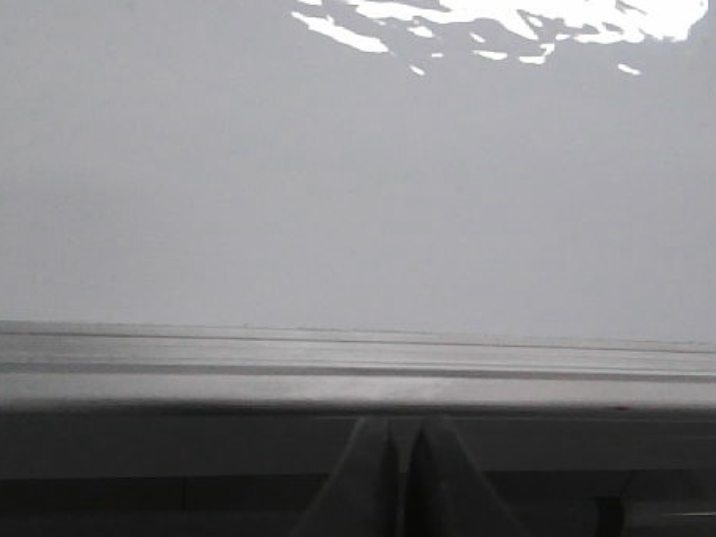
[request] Tell me the distance between the whiteboard at (377,190) and point (606,248). Measure in centimetres. Use a full sentence.
[reply] The distance of the whiteboard at (377,190) from point (606,248) is about 7 cm.
[request] camera to point (347,460) distance pls
Measure in centimetres. Use a full sentence.
[reply] In camera coordinates, point (347,460) has a depth of 10 cm.
[request] Compared to point (409,391), how much farther from the lens is point (646,96), in centimetres? Use a full sentence.
[reply] Point (646,96) sits deeper in the scene than point (409,391), by 3 cm.
[request] What's the distance from my viewpoint to the whiteboard at (377,190), in centimetres? Use a full sentence.
[reply] The whiteboard at (377,190) has a depth from the camera of 20 cm.
[request] What's the as-the-crow-flies distance from point (685,104) to point (409,391), in centimetres? Use a full sentence.
[reply] In the real scene, point (685,104) and point (409,391) are separated by 12 cm, point to point.
[request] Estimate the camera's range to point (685,104). Measure in centimetres. Use a full sentence.
[reply] The camera sees point (685,104) at a depth of 22 cm.
[request] Between point (220,219) and point (646,96), how far is it, in centimetres? Use a full sentence.
[reply] The Euclidean distance from point (646,96) to point (220,219) measures 13 cm.
